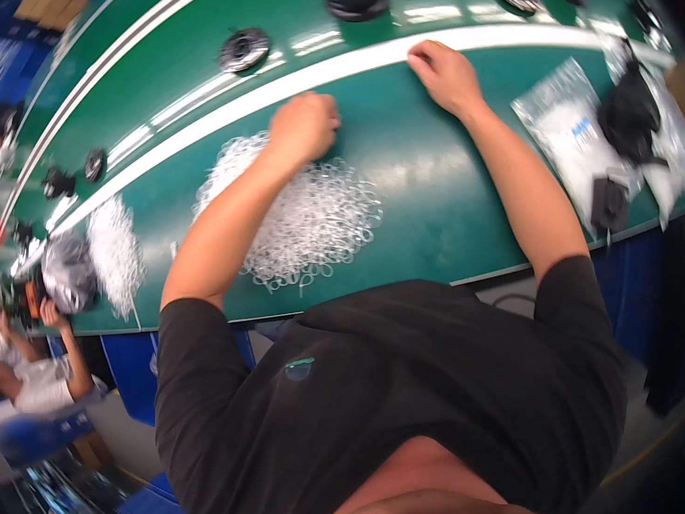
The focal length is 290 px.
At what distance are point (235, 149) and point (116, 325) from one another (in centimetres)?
58.3

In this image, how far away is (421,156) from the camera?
385mm

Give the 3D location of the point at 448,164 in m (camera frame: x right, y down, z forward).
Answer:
(0.157, -0.130, 0.379)

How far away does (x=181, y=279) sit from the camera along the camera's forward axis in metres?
0.299

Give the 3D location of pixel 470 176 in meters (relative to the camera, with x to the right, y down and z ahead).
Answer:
(0.190, -0.115, 0.377)

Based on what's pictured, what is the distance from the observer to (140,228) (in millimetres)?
519

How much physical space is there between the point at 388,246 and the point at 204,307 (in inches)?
10.25

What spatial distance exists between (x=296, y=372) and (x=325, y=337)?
0.228ft

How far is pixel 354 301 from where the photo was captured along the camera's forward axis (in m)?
0.401

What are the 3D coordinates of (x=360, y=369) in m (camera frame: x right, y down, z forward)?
(0.019, 0.102, 0.247)

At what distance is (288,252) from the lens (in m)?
0.422

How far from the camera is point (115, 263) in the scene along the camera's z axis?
1.703 ft

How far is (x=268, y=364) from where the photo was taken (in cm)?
27.9

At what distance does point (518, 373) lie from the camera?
188mm

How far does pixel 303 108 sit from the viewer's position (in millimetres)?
324

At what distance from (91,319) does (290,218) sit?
0.748 m
